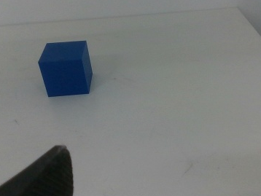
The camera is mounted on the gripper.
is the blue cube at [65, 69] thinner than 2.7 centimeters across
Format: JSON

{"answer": false}

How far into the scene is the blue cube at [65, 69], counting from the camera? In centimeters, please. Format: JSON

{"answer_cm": 39.3}

